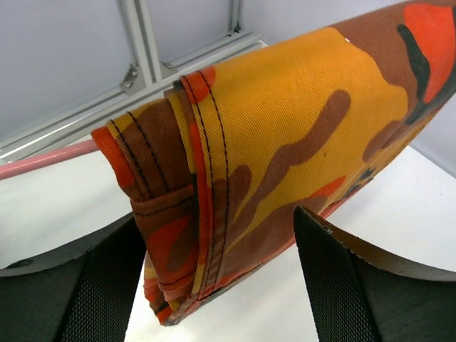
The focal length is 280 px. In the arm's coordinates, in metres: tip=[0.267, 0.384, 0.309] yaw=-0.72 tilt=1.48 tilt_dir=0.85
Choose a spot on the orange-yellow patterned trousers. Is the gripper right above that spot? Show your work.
Orange-yellow patterned trousers: pixel (271, 142)
Going straight down, the gripper lands at: (220, 211)
Error right in the image ≈ 0.017 m
Error up in the image ≈ 0.005 m
Image right, in the arm's axes = (cos(yaw), sin(yaw)) = (cos(-0.72), sin(-0.72)) = (0.752, -0.659)
Image up, in the arm's axes = (-sin(yaw), cos(yaw)) = (0.659, 0.752)
Move = error right · image right + error up · image up = 0.017 · (0.752, -0.659) + 0.005 · (0.659, 0.752) = (0.016, -0.007) m
Target = tip + move = (0.267, 0.384) + (0.016, -0.007) = (0.283, 0.377) m
Length of the move = √(0.016² + (-0.007)²) = 0.017 m
Lined up (within 0.02 m)? 0.017 < 0.02, so yes
